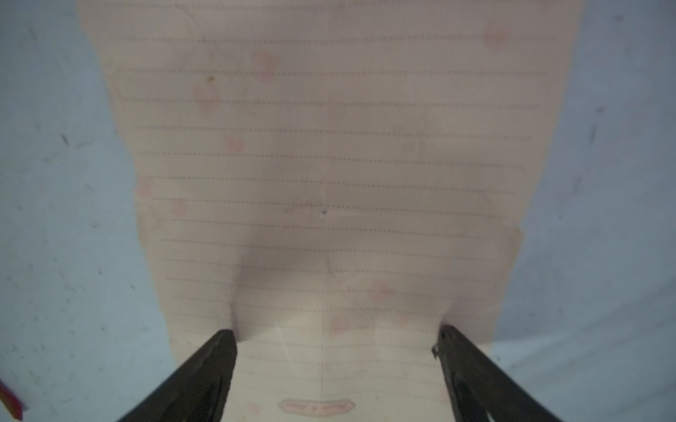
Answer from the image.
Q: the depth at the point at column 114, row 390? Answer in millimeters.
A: It's about 125mm away.
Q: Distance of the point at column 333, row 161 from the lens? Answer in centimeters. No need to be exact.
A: Roughly 8cm from the viewpoint.
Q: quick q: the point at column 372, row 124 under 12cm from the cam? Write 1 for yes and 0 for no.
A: 1
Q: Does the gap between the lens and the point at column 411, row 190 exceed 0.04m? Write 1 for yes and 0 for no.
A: 1
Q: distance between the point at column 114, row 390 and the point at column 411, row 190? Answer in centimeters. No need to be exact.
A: Just about 18cm.
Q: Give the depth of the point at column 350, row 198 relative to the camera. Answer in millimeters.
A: I'd say 84mm.
